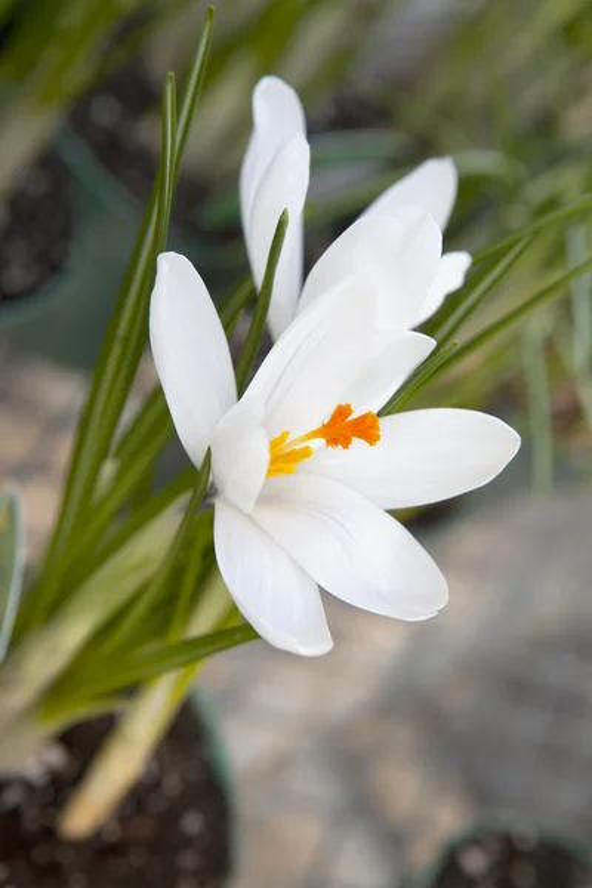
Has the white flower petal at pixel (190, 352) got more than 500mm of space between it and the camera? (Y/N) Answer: N
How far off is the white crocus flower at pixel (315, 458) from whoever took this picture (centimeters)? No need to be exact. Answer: 27cm
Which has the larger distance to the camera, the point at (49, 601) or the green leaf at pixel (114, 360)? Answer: the point at (49, 601)
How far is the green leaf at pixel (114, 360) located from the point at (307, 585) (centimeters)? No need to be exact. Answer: 5cm
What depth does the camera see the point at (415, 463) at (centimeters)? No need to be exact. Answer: 26cm
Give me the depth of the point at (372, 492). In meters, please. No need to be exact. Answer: 0.27m
